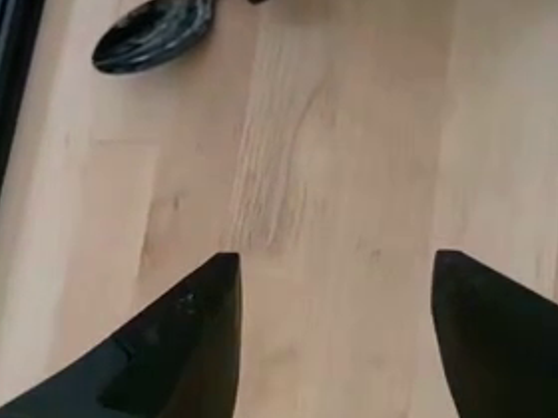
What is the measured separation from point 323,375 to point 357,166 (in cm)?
8.6

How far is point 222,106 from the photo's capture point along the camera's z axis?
309 mm

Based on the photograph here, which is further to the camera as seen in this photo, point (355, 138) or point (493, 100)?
point (355, 138)

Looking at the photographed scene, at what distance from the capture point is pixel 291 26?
296 mm

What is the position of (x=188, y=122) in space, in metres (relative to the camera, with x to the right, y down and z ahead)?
(-0.045, -0.043, 0.318)

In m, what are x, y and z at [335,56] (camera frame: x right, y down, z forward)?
(0.025, -0.068, 0.282)

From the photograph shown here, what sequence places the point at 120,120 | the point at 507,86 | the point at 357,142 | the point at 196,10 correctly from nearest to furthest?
the point at 507,86, the point at 357,142, the point at 196,10, the point at 120,120

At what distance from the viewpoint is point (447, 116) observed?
0.253m

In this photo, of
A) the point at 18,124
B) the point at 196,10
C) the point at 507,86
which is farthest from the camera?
the point at 18,124

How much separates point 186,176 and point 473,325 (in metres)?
0.235

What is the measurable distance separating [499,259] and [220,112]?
5.77 inches

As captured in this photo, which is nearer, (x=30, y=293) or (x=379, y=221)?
(x=379, y=221)

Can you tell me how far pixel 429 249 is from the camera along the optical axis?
0.817 ft

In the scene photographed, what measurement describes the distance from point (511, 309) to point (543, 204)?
0.534 feet

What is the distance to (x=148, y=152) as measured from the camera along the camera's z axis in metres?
0.327

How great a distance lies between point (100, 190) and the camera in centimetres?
34.0

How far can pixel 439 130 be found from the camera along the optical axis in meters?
0.254

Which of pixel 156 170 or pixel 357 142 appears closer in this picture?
pixel 357 142

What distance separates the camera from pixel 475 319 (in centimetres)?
9.2

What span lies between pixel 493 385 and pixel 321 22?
0.228 m

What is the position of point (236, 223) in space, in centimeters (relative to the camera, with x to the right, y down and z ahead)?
(-1.9, 0.6, 29.5)

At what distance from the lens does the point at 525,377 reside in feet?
0.258
